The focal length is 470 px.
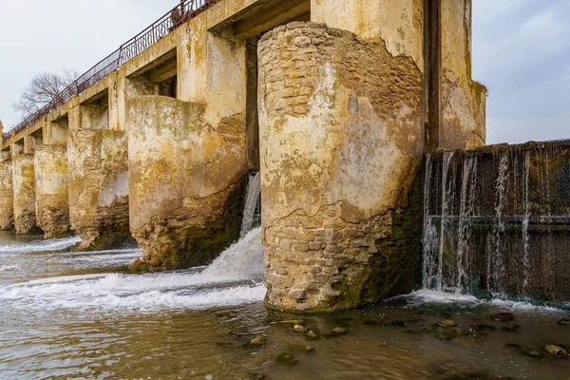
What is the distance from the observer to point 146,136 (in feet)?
30.5

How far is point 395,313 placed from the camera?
5.53 meters

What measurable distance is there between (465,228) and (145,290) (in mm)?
4863

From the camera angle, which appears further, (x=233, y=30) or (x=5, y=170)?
(x=5, y=170)

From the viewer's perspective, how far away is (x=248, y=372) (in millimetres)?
3820

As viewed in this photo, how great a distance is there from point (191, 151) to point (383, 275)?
5102mm

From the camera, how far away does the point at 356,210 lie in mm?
5891

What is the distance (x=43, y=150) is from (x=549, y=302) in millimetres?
16928

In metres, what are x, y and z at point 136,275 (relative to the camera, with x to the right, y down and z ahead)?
(-2.84, 1.62, 8.95)

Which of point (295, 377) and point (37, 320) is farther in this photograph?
point (37, 320)

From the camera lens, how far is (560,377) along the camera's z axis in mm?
3596

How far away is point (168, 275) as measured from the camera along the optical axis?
343 inches

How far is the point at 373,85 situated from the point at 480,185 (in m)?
1.97

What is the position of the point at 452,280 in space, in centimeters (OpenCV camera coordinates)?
(231, 125, 646)

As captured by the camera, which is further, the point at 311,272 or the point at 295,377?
the point at 311,272

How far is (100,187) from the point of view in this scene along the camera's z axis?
13.2 m

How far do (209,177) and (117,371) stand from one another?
6.22m

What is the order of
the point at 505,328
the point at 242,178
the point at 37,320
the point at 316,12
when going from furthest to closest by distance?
1. the point at 242,178
2. the point at 316,12
3. the point at 37,320
4. the point at 505,328

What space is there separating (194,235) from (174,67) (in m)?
5.94

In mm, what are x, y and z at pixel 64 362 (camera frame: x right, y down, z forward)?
(-1960, 1530, 4156)

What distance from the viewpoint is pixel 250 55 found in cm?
1113

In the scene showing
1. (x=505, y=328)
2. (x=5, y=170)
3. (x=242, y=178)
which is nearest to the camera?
(x=505, y=328)

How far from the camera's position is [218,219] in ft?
32.7
